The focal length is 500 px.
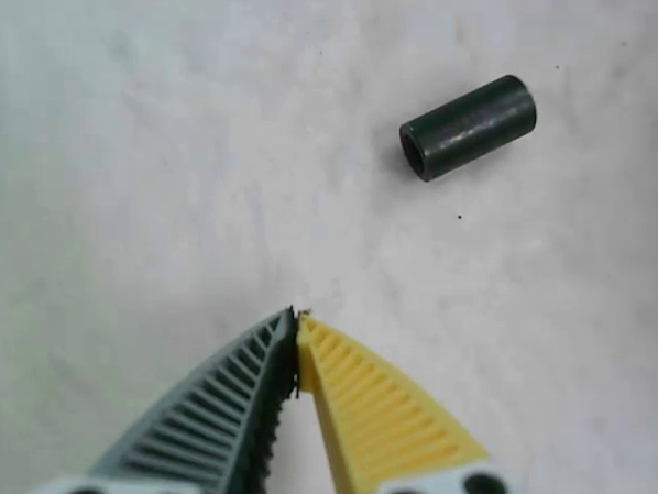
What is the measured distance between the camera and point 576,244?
0.145 meters

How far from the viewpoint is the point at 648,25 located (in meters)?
0.153

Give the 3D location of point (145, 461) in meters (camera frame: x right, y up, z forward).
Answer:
(-0.030, -0.035, 0.082)

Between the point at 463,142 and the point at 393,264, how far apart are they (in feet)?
0.133

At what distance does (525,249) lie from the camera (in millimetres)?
146

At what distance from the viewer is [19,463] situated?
14.8 centimetres

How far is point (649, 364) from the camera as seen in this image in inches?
5.41

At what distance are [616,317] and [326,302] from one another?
8.2cm

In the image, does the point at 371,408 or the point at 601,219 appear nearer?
the point at 371,408

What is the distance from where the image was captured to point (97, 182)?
0.164 metres

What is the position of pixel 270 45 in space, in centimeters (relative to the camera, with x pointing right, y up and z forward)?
(-2.0, 6.8, 16.7)

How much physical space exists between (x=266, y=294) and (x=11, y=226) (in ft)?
0.291

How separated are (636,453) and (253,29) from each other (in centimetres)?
17.2

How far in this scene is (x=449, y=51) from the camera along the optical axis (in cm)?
15.8

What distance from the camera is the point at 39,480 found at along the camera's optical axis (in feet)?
0.485

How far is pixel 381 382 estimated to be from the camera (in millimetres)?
104

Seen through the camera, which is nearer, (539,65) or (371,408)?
(371,408)

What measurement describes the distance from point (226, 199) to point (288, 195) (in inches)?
0.79

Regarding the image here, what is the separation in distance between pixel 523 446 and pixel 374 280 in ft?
0.199

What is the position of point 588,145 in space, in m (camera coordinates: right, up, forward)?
(0.078, 0.030, 0.149)
